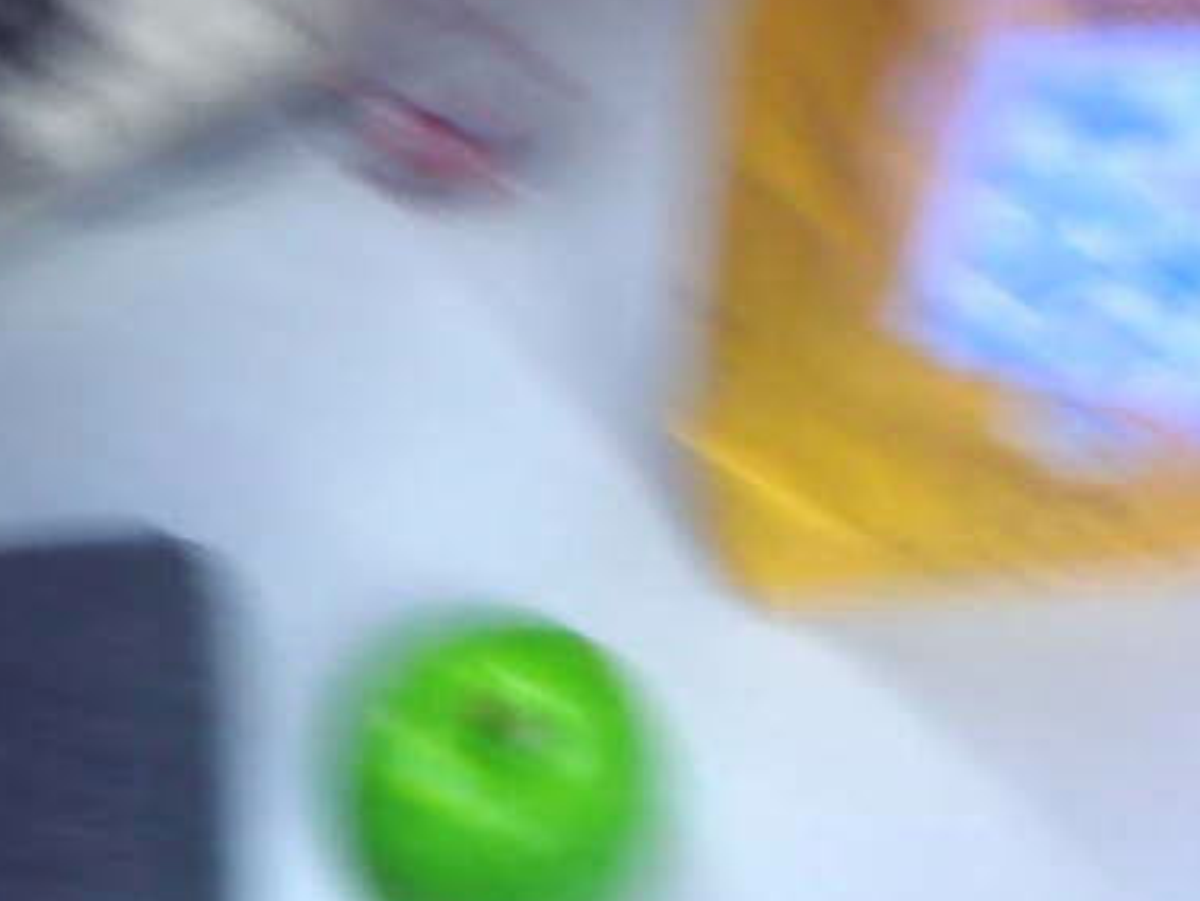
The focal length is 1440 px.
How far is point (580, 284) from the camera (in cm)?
45.5
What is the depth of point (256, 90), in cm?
47.7
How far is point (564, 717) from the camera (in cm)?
30.6
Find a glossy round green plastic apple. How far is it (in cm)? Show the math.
Position in the image: (498, 765)
Edges: (354, 789), (647, 789)
Apparent span = 647 - 354 = 293 px
Physical span ~ 6.3 cm
Depth = focal length * physical span / apparent span = 1440 * 6.3 / 293 = 31.0 cm
